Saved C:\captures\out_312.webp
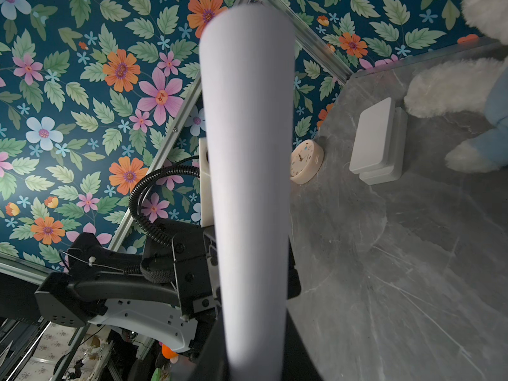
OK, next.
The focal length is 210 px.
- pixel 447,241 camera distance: 11.3 in.
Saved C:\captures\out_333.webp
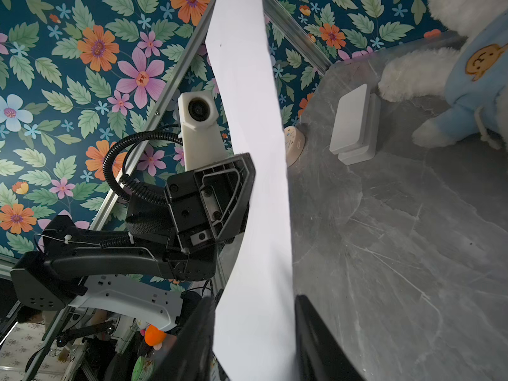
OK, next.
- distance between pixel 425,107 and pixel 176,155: 25.5 in.
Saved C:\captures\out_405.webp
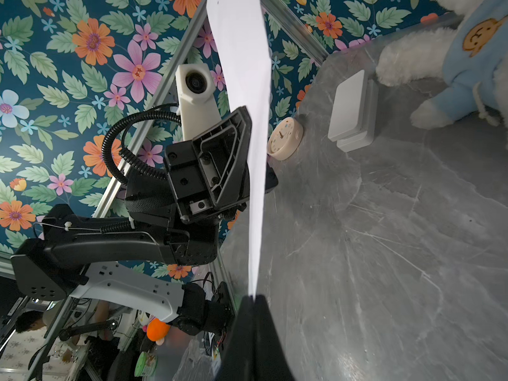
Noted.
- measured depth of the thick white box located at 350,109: 16.8 in.
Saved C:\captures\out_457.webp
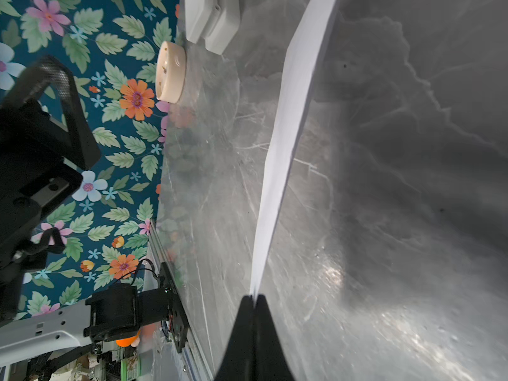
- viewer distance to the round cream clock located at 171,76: 18.4 in.
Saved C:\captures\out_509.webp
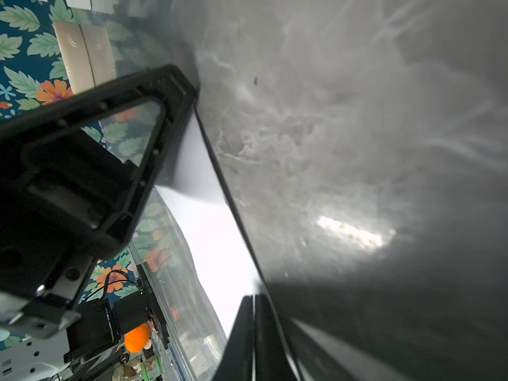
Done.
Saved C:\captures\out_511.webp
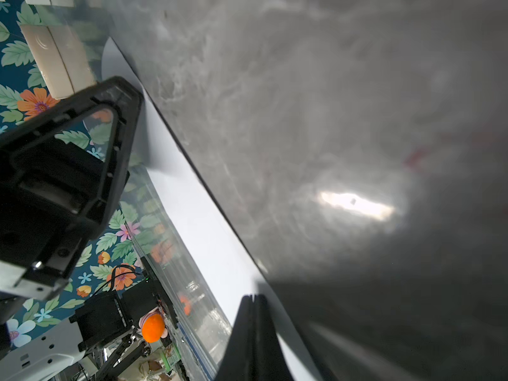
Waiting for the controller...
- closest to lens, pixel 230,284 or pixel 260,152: Pixel 260,152.
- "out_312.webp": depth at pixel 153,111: 24.6 in.
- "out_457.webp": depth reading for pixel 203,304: 14.3 in.
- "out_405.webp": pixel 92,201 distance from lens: 25.9 in.
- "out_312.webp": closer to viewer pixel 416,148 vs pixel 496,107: Pixel 496,107.
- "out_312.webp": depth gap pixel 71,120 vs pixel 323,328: 8.0 in.
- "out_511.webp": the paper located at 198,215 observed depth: 4.6 in.
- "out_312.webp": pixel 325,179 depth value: 21.9 in.
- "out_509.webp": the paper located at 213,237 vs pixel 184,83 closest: Pixel 184,83.
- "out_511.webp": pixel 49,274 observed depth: 4.5 in.
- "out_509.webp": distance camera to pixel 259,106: 2.8 in.
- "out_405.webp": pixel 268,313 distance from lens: 3.2 in.
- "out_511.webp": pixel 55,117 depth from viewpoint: 4.2 in.
